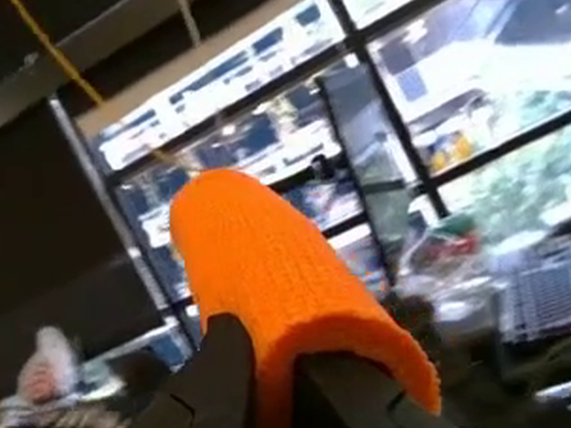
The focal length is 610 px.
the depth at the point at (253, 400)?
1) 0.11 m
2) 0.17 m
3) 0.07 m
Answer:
3)
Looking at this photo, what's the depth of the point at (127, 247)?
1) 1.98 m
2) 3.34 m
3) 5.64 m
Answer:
2)
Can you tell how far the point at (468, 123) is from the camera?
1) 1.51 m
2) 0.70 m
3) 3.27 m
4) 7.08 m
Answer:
3)
